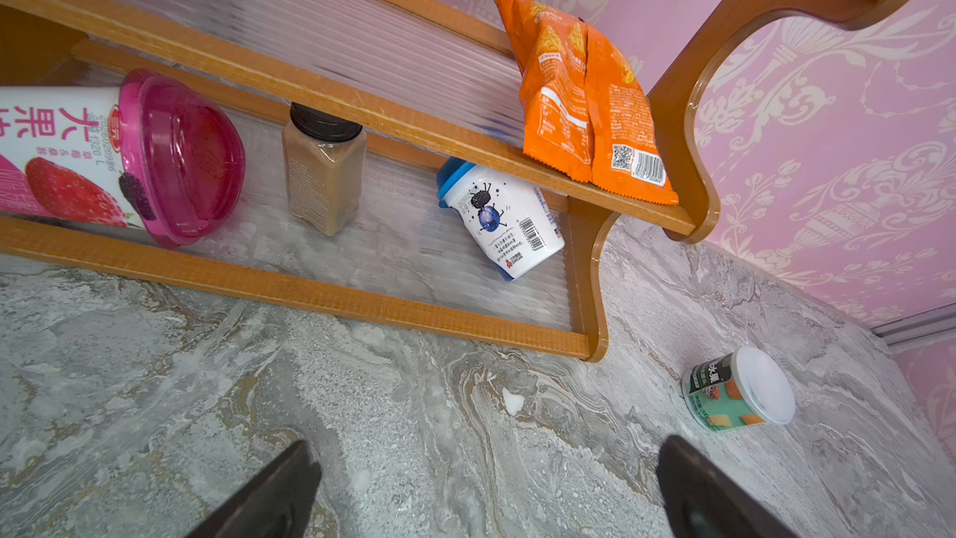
<question>How far in front of the tool tip does the orange snack packet at (547, 34) sit along the approach axis, ignoring sideways offset?
1: 0.189 metres
2: 0.090 metres</question>
<answer>1</answer>
<question>L/R offset to the pink-lidded cup at (130, 155) from the tips?
1: 0.194 metres to the right
2: 0.194 metres to the left</question>
<answer>2</answer>
<question>In the gripper's own frame, what is the left/right and up/down move toward the orange snack packet at (547, 34)?
1: 0.036 metres to the right, 0.103 metres up
2: 0.036 metres to the right, 0.103 metres down
3: 0.036 metres to the left, 0.103 metres up
4: 0.036 metres to the left, 0.103 metres down</question>
<answer>1</answer>
<question>How far ahead along the tool axis is the pink-lidded cup at (130, 155) from the TCP?
1: 0.130 metres
2: 0.068 metres</question>
<answer>1</answer>
<question>Please report the up or down distance, in the wrist camera image, between the gripper's pointing line and the pink-lidded cup at (130, 155).
1: 0.047 metres down
2: 0.047 metres up</question>
<answer>2</answer>
